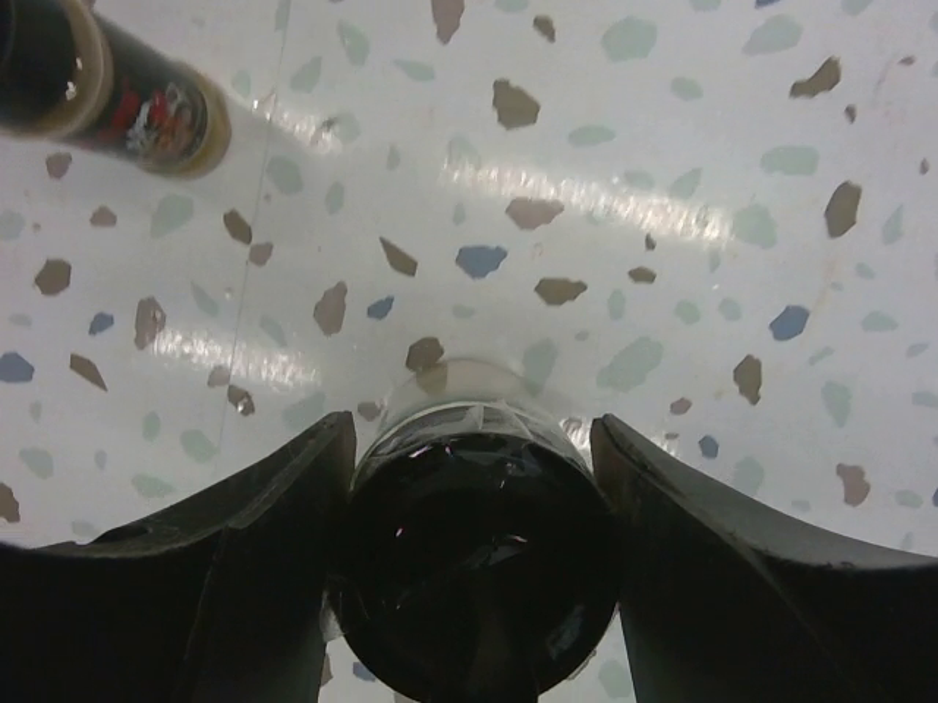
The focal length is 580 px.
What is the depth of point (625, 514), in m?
0.122
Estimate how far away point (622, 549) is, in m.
0.121
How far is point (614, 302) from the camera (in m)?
0.219
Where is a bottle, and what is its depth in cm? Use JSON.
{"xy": [82, 84], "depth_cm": 13.5}
